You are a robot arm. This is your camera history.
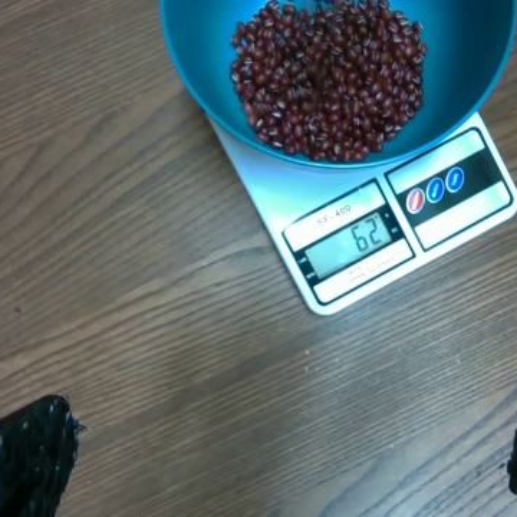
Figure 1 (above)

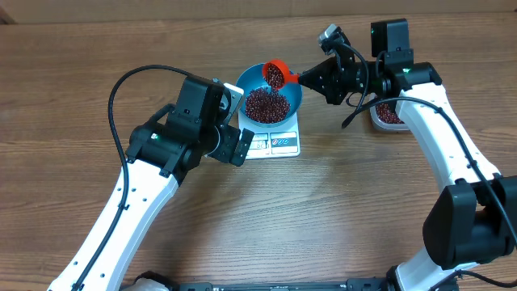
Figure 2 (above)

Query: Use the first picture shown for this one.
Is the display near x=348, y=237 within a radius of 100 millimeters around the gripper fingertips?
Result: No
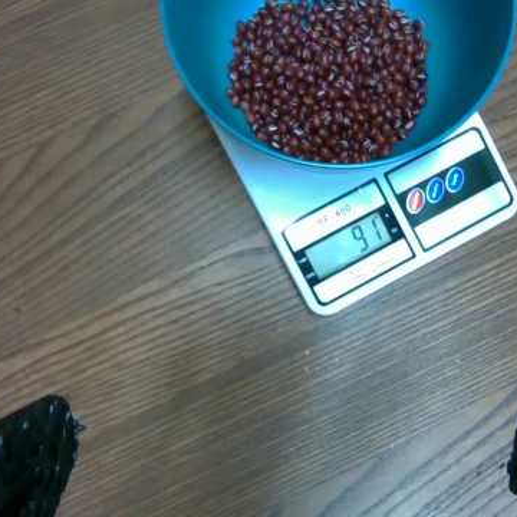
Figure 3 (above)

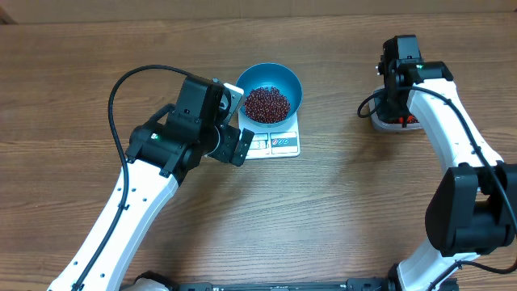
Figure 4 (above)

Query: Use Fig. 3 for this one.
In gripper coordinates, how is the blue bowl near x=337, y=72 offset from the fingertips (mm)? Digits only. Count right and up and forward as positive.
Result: (19, 51, 215)
